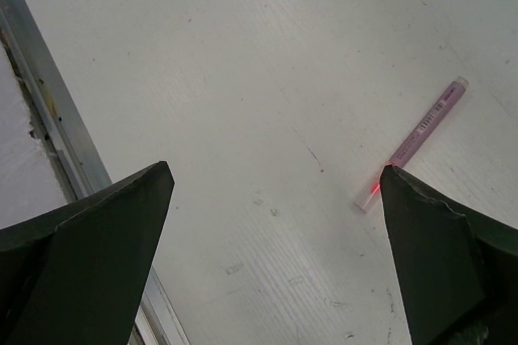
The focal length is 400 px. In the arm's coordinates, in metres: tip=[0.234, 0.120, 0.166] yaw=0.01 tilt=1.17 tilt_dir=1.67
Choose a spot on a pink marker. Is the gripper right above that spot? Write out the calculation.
Pink marker: at (458, 87)
Spot straight below the gripper: (324, 208)
Error right in the image ≈ 0.100 m
Error up in the image ≈ 0.084 m
Image right, in the arm's axes = (cos(yaw), sin(yaw)) = (cos(0.01), sin(0.01)) = (1.000, 0.010)
Image up, in the arm's axes = (-sin(yaw), cos(yaw)) = (-0.010, 1.000)
Move = error right × image right + error up × image up = 0.100 × (1.000, 0.010) + 0.084 × (-0.010, 1.000) = (0.099, 0.085) m
New position = tip + move = (0.234, 0.120) + (0.099, 0.085) = (0.333, 0.205) m
Length of the move = √(0.099² + 0.085²) = 0.130 m
Lined up (within 0.02 m)? 0.130 ≥ 0.02, so no
